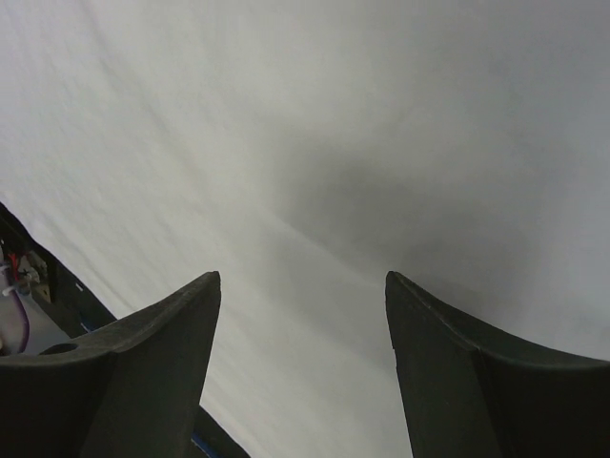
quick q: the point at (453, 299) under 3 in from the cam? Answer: no
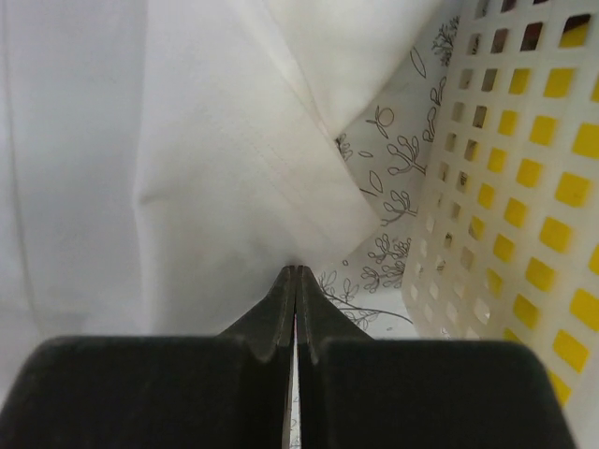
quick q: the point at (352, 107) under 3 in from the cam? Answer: no
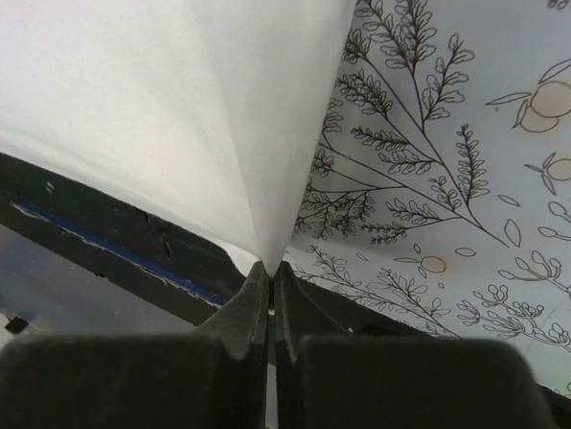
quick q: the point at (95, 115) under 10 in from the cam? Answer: yes
